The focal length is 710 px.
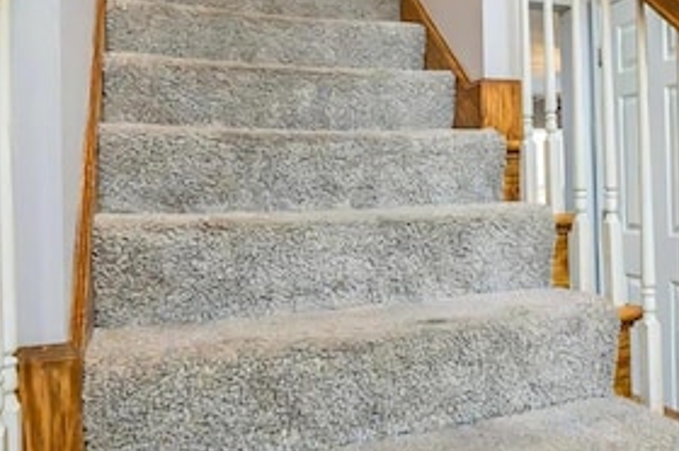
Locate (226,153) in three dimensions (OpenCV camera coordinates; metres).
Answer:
(-0.23, -0.16, 1.62)

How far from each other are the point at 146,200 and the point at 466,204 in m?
0.72

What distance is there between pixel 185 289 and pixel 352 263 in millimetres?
318

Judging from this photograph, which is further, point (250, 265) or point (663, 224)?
point (663, 224)

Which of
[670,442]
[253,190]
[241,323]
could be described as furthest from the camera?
[253,190]

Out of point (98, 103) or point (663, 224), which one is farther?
point (663, 224)

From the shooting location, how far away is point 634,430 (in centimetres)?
116

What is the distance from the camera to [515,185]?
1.76 metres

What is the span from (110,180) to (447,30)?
103 cm

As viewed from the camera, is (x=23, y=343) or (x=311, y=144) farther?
(x=311, y=144)

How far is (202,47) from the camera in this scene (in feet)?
6.79

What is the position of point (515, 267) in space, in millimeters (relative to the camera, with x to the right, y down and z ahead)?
(395, 94, 1537)

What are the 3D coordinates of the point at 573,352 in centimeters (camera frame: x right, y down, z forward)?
(45, 24, 132)

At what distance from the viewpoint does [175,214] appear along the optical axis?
61.4 inches

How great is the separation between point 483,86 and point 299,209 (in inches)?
23.0

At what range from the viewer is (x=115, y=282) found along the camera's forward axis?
137 cm

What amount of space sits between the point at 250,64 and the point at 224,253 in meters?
0.75

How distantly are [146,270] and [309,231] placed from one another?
0.30 m

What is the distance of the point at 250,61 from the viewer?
2110 millimetres

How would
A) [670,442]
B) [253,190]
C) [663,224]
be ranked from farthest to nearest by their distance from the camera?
1. [663,224]
2. [253,190]
3. [670,442]

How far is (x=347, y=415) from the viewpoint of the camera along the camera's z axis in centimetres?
123

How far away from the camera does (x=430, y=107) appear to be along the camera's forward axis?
1.96m

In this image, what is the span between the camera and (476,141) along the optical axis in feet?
5.71
